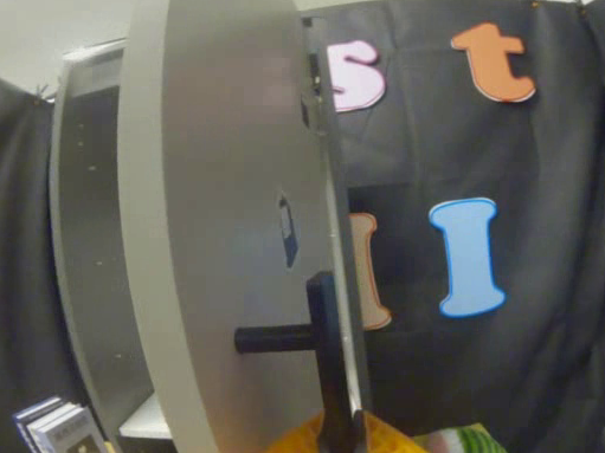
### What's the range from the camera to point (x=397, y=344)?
approx. 76.1 cm

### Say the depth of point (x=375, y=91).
approx. 76.5 cm

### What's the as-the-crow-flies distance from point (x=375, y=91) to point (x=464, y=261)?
approx. 44.7 cm

